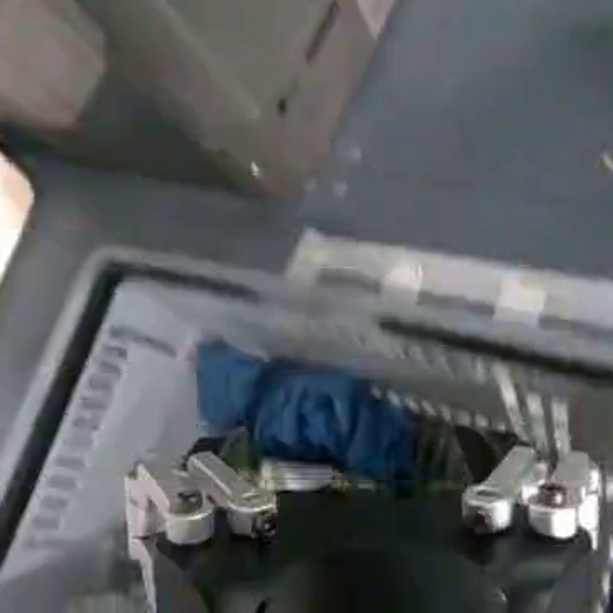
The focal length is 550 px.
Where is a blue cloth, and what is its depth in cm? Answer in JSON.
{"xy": [315, 418], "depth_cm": 46.4}
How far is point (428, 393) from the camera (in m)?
0.448
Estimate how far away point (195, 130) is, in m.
0.583
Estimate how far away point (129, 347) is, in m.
0.477
